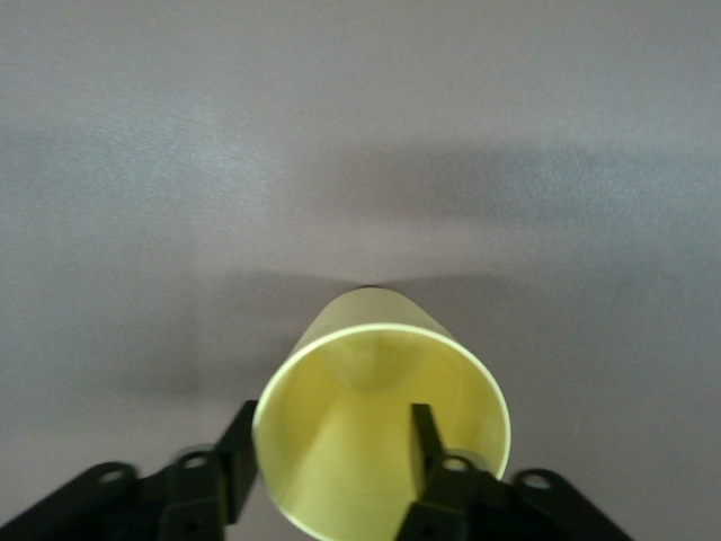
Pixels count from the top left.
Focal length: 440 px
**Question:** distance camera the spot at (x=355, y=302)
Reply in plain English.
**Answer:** 16.5 centimetres, roughly.

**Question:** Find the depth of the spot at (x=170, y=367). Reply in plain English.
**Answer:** Close to 20.8 centimetres.

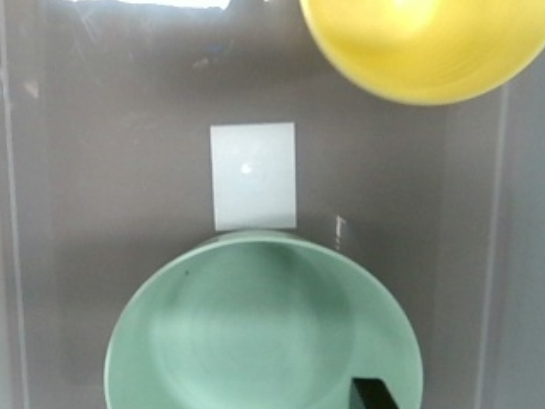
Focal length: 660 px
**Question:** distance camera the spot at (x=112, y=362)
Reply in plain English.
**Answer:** 25.5 centimetres, roughly.

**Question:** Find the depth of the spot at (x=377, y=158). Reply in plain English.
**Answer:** Close to 28.5 centimetres.

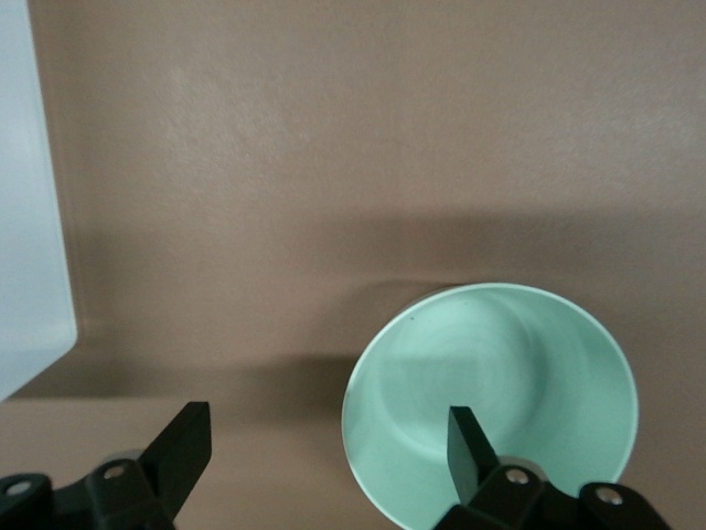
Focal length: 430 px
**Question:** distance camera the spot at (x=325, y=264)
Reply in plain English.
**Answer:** 20.6 centimetres, roughly.

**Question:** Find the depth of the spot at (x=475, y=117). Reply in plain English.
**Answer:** Close to 19.3 centimetres.

